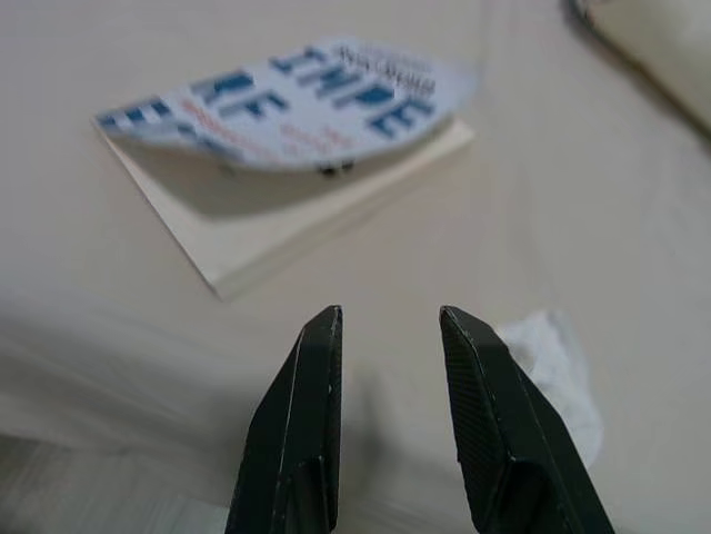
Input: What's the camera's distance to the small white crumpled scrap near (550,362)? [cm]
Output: 24.0
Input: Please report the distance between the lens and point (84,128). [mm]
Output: 280
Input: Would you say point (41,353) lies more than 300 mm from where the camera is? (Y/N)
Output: N
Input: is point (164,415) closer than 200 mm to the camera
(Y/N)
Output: N
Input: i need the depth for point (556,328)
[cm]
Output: 25.3
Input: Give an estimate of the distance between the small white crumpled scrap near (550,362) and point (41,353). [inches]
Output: 10.7
